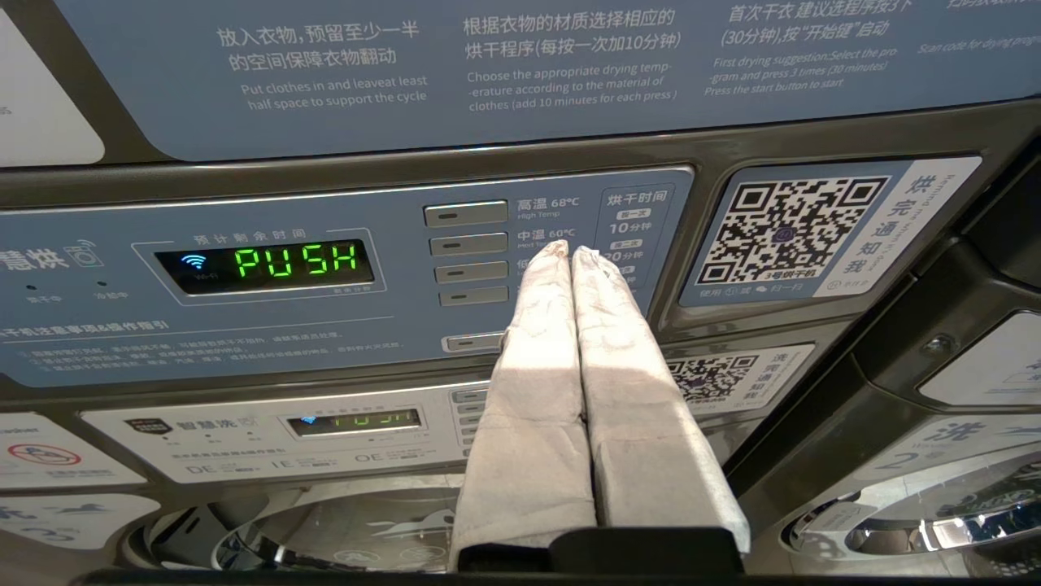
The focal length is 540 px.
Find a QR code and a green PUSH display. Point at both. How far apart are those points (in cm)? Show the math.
QR code: pixel (793, 228), depth ~ 22.3 cm
Green PUSH display: pixel (297, 262), depth ~ 19.1 cm
Offset across the image ~ 19.4 cm
Depth offset = 22.3 - 19.1 = 3.2 cm
Distance = sqrt(offset across the image**2 + depth offset**2) = sqrt(19.4**2 + 3.2**2) = 19.7 cm
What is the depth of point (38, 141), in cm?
14.3
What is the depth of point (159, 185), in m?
0.158
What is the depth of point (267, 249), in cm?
18.4
